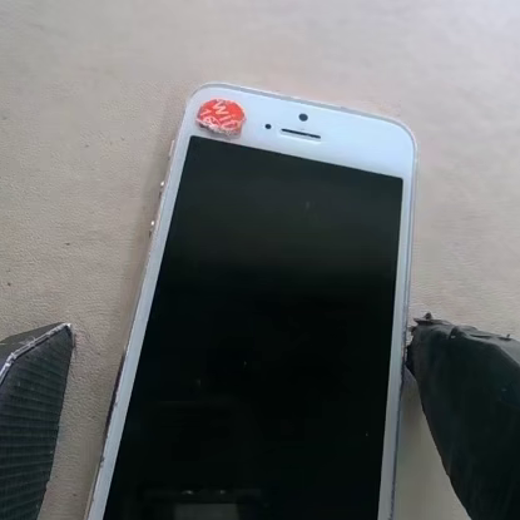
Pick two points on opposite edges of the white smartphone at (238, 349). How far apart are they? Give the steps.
True size ≈ 5.7 cm
Edges: (128, 341), (401, 362)
Size in pixels = √((401 − 128)² + (362 − 341)²) = 274 px
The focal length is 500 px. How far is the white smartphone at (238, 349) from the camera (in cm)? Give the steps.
Distance from the camera = focal length × true size / size in pixels = 500 × 5.7 / 274 = 10.4 cm
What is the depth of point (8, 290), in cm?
10.7
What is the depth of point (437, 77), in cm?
13.4
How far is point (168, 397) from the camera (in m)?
0.098
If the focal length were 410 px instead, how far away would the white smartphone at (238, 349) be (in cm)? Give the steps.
Distance from the camera = focal length × true size / size in pixels = 410 × 5.7 / 274 = 8.5 cm
